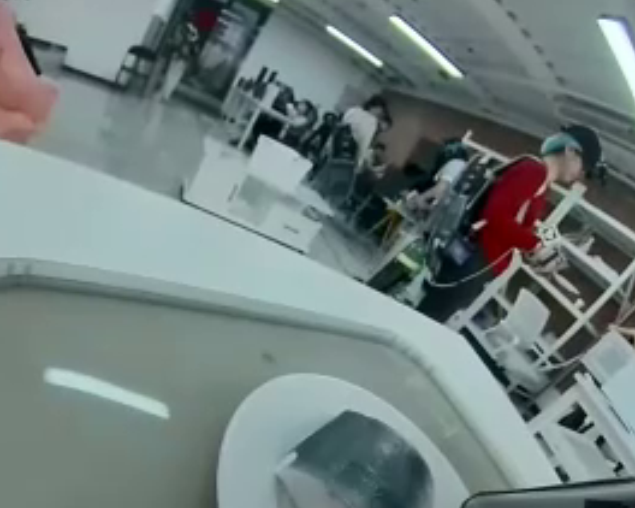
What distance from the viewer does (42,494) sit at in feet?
0.234

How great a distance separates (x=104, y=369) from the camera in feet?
0.414

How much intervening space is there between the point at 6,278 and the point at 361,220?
4.495m

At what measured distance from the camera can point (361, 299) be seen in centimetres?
37.9

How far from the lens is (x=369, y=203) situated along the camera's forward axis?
449.3 cm

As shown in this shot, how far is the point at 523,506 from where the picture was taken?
126 mm

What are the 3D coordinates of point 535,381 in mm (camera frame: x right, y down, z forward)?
(2023, 1047, 2977)

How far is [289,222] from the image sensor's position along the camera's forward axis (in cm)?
276.8

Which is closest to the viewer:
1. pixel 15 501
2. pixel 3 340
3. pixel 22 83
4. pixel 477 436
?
pixel 15 501

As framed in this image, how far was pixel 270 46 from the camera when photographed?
5.438 meters

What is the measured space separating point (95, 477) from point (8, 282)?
0.102 m

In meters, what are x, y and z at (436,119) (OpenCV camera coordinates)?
(1.738, -2.022, 5.462)

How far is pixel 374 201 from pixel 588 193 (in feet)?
7.966

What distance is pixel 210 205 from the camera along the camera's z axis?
2494mm

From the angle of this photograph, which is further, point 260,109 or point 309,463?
point 260,109

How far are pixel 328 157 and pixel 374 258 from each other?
1.211m

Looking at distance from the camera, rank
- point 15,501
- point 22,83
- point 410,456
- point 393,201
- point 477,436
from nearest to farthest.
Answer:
point 15,501
point 410,456
point 477,436
point 22,83
point 393,201

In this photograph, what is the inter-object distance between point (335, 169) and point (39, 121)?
3.053m

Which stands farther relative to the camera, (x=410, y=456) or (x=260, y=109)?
(x=260, y=109)

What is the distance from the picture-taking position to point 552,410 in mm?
1254

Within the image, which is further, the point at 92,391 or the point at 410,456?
the point at 410,456

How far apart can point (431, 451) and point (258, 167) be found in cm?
251.5

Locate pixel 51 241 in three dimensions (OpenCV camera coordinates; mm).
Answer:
(-148, -15, 180)
